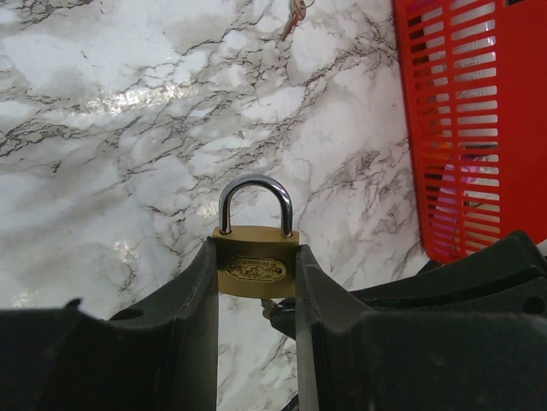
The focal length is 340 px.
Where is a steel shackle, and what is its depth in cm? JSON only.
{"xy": [259, 180], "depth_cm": 13.0}
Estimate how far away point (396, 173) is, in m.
0.442
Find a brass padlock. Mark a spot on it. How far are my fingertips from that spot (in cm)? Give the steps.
Where the fingertips would meet: at (261, 252), depth ≈ 14.9 cm
Brass padlock: at (255, 256), depth ≈ 12.6 cm
Ahead = object depth - fingertip depth = 12.6 - 14.9 = -2.3 cm
Right of the fingertips ≈ -0.1 cm
Down from the fingertips ≈ -0.1 cm
Distance = √(ahead² + right² + down²) = √((-2.3)² + (-0.1)² + (-0.1)²) = 2.3 cm
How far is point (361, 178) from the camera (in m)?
0.390
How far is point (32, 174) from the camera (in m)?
0.183
